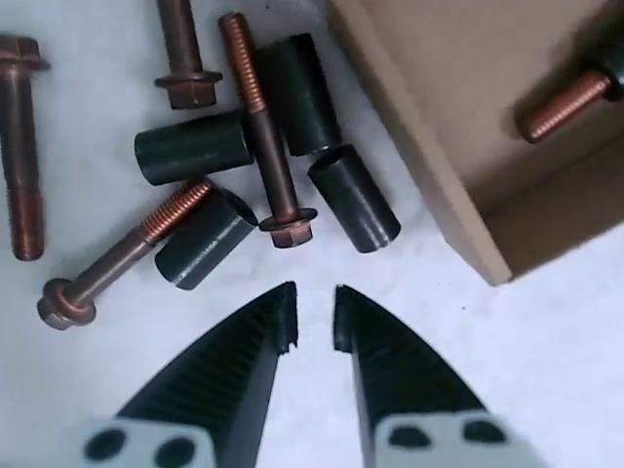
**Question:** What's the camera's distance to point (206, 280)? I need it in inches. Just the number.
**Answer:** 6.5

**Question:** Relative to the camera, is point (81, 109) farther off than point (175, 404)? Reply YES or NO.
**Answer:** YES

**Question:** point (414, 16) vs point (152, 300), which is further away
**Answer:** point (152, 300)

